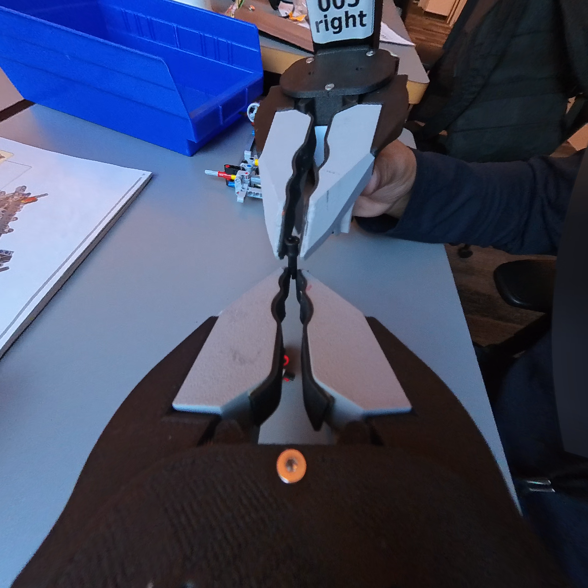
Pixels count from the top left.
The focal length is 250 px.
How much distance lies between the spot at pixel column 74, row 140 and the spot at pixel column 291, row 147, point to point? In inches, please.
13.8 inches.
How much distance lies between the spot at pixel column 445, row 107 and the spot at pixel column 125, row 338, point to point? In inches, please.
45.0 inches.
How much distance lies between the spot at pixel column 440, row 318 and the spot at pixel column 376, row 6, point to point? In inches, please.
9.3 inches.
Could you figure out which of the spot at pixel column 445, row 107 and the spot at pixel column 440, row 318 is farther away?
The spot at pixel column 445, row 107.
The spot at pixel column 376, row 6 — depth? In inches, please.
5.7 inches.
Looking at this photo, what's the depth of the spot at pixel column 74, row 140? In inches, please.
12.4 inches.
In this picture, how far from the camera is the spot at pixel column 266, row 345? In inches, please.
3.3 inches.
